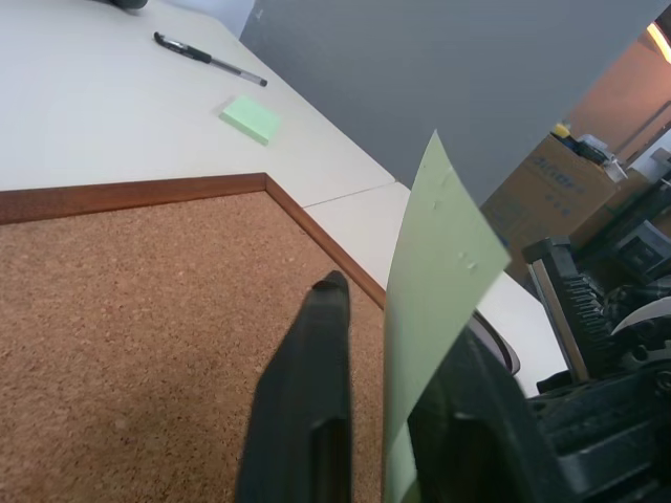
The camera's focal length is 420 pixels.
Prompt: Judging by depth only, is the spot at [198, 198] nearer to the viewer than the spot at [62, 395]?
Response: Nope.

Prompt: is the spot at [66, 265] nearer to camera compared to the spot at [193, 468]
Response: Nope.

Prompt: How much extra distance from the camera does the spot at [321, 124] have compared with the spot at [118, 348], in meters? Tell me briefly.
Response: 0.418 m more distance.

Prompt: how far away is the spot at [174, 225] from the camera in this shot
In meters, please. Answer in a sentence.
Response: Its depth is about 0.224 m.

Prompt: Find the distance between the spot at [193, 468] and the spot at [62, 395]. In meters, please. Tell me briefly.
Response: ~0.049 m

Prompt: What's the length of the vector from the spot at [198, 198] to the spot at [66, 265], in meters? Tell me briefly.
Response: Roughly 0.099 m.

